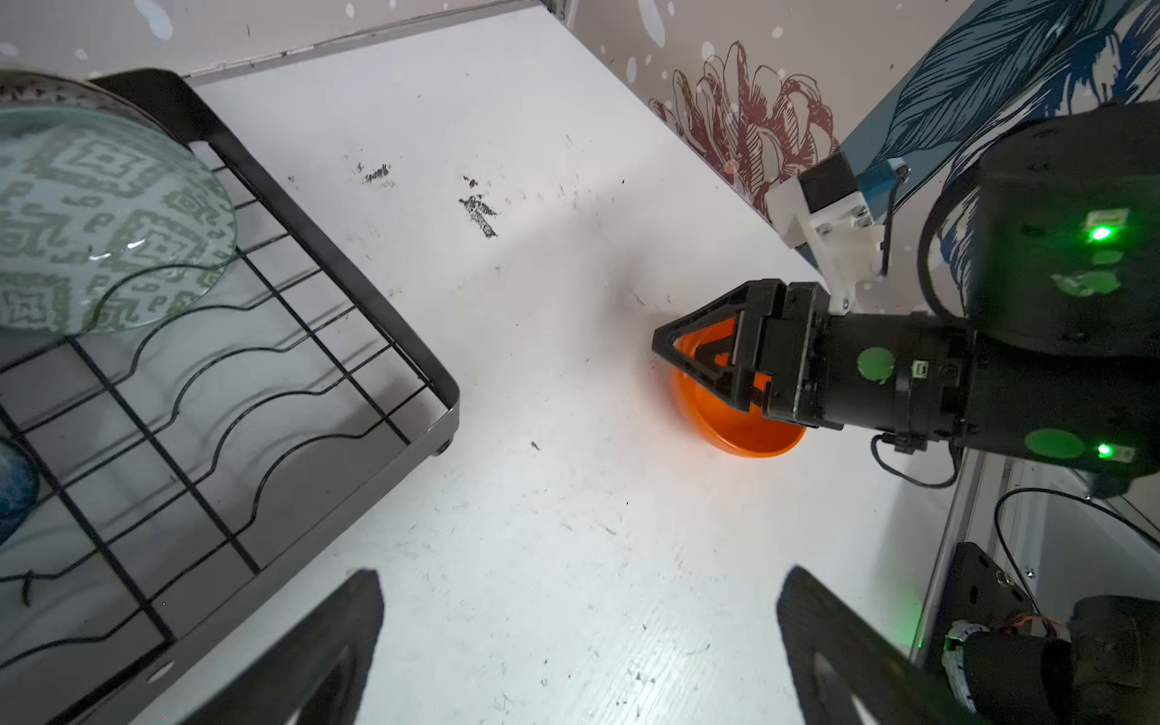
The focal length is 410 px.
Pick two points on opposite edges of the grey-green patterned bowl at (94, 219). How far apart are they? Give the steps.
Actual size: about 10.9 cm
Edges: (118, 117), (118, 329)
Size in pixels = 329 - 117 = 212 px
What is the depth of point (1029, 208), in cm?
13.0
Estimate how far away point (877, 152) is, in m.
0.44
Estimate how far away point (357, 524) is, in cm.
24.7
